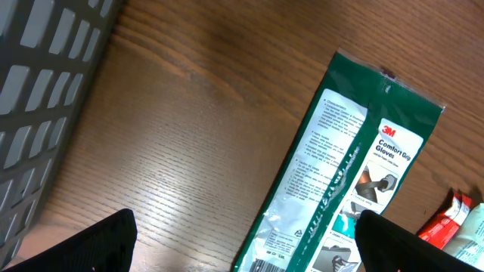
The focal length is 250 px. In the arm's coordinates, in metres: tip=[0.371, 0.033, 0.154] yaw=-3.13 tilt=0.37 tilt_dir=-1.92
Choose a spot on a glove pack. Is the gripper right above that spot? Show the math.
Glove pack: at (348, 174)
Spot straight below the gripper: (221, 152)
Error right in the image ≈ 0.132 m
Error up in the image ≈ -0.023 m
Image right, in the arm's axes = (cos(yaw), sin(yaw)) = (cos(-3.13), sin(-3.13)) = (-1.000, -0.012)
Image up, in the arm's axes = (-sin(yaw), cos(yaw)) = (0.012, -1.000)
Move = error right × image right + error up × image up = 0.132 × (-1.000, -0.012) + (-0.023) × (0.012, -1.000) = (-0.132, 0.021) m
New position = tip + move = (0.371, 0.033) + (-0.132, 0.021) = (0.239, 0.054) m
Distance to move = √((-0.132)² + 0.021²) = 0.134 m
Lined up (within 0.02 m)? 0.134 ≥ 0.02, so no
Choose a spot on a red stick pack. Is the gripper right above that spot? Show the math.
Red stick pack: at (447, 219)
Spot straight below the gripper: (221, 152)
Error right in the image ≈ 0.262 m
Error up in the image ≈ -0.081 m
Image right, in the arm's axes = (cos(yaw), sin(yaw)) = (cos(-3.13), sin(-3.13)) = (-1.000, -0.012)
Image up, in the arm's axes = (-sin(yaw), cos(yaw)) = (0.012, -1.000)
Move = error right × image right + error up × image up = 0.262 × (-1.000, -0.012) + (-0.081) × (0.012, -1.000) = (-0.263, 0.078) m
New position = tip + move = (0.371, 0.033) + (-0.263, 0.078) = (0.108, 0.111) m
Distance to move = √((-0.263)² + 0.078²) = 0.274 m
Lined up (within 0.02 m)? 0.274 ≥ 0.02, so no
